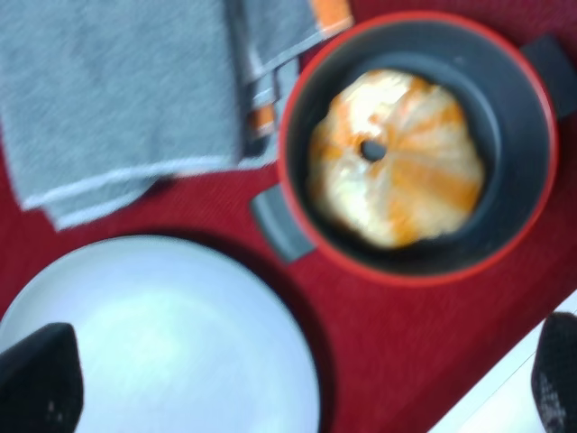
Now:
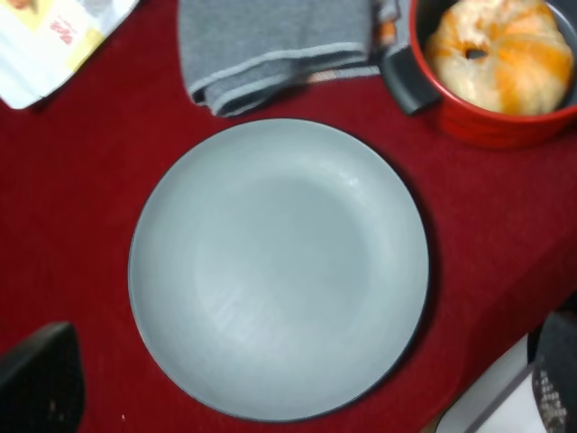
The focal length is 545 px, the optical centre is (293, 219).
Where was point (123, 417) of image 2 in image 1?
out of view
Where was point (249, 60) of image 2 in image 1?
[91, 180]
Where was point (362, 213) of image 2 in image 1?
[249, 339]
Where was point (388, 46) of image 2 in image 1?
[268, 135]
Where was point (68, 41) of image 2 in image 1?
out of view
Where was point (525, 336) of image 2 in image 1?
out of view
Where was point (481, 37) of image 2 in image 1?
[378, 131]
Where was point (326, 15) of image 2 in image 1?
[182, 121]
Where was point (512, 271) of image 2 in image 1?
[410, 390]
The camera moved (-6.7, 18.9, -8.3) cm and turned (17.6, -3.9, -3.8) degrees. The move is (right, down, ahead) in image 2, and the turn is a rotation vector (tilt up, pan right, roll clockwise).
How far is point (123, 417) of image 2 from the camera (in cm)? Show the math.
Match in image 1: out of view, so can't triangulate
Depth ≈ 41.0 cm
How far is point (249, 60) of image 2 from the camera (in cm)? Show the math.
Match in image 1: (91, 180)
Lens distortion: small
Corrected for the turn = (91, 180) rotated by (-17.6, 3.9, 3.8) degrees = (126, 336)
Parallax in y = 336 - 60 = 276 px
Pixels from centre = 336 - 219 = 117 px
Depth = (focal length * move down - pixels from centre * move ahead) / parallax = (545 * 18.9 - 117 * (-8.3)) / 276 = (10300.5 - (-971.1)) / 276 = 11271.6 / 276 = 40.8 cm
